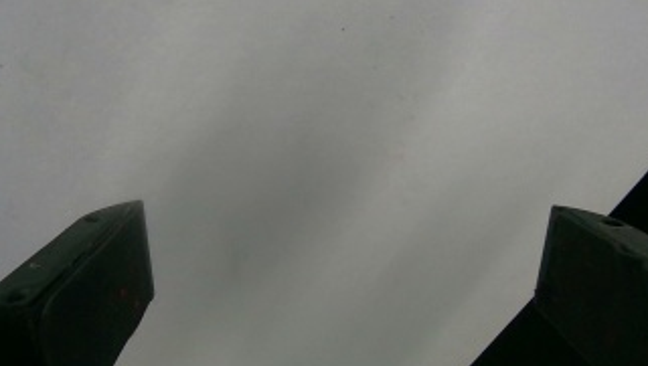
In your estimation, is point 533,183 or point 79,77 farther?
point 533,183

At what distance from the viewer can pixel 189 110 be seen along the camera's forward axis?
0.137m

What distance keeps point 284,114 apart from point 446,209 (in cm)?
8.2

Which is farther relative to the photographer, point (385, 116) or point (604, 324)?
point (385, 116)

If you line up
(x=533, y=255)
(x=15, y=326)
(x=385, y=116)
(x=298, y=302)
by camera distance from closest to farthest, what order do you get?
(x=15, y=326) → (x=385, y=116) → (x=298, y=302) → (x=533, y=255)

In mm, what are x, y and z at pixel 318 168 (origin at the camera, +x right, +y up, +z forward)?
(-2, 5, 157)

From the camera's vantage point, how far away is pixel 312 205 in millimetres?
163

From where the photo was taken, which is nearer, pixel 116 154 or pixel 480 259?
pixel 116 154

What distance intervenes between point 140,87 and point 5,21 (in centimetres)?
3.8

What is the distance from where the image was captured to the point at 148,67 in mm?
129

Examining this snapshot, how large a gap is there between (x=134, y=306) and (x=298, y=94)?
0.084 metres

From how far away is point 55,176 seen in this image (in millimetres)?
134

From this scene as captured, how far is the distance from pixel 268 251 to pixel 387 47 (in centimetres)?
8.4

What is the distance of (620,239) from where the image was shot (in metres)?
0.078

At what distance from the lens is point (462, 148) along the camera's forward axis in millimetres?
173

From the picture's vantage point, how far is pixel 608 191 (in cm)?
21.0

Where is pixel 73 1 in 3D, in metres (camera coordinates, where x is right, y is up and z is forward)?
(-0.069, 0.050, 0.117)

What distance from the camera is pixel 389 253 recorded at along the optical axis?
0.607ft

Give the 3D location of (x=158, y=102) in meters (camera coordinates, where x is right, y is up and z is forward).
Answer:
(-0.051, 0.025, 0.133)

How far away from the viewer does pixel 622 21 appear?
0.172m

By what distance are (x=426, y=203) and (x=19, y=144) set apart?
14.4 centimetres

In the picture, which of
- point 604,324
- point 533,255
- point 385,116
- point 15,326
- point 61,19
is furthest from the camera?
point 533,255

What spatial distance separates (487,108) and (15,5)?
0.155 meters
